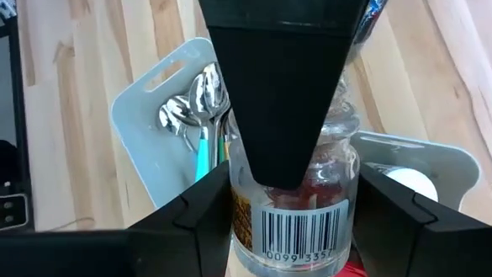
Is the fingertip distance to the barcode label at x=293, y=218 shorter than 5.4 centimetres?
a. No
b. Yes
b
